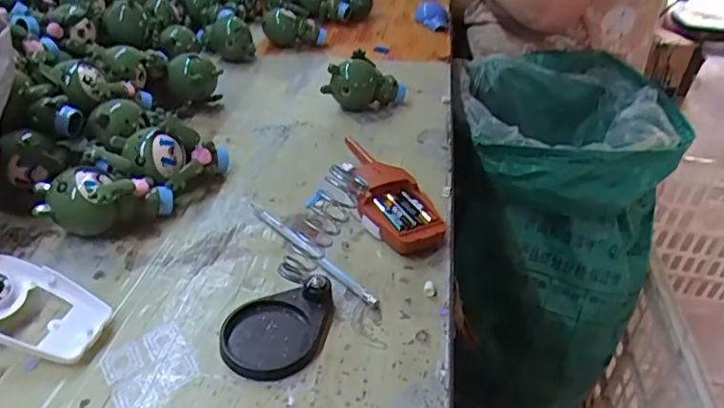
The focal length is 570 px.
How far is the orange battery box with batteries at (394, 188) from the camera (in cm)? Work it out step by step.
Endpoints: (345, 136), (432, 249)
True size ≈ 13.5 cm
Size in pixels = √((432 − 345)² + (249 − 136)²) = 143 px
Depth = focal length × true size ÷ size in pixels = 570 × 13.5 ÷ 143 = 53.8 cm
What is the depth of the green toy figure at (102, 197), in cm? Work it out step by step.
Endpoints: (38, 183), (171, 214)
True size ≈ 11.5 cm
Size in pixels = √((171 − 38)² + (214 − 183)²) = 137 px
Depth = focal length × true size ÷ size in pixels = 570 × 11.5 ÷ 137 = 47.8 cm
